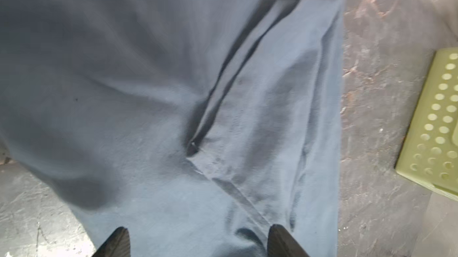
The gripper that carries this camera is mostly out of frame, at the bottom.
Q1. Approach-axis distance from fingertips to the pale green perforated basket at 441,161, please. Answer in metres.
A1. Approximately 0.179 metres.

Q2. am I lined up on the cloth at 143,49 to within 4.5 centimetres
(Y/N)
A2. N.

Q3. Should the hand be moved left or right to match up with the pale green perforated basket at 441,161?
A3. Right, I think.

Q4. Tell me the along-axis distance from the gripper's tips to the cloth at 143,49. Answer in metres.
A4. Around 0.061 metres forward.

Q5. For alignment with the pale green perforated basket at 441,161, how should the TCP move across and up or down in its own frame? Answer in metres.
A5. It's 0.333 metres right and 0.100 metres down in the gripper's frame.

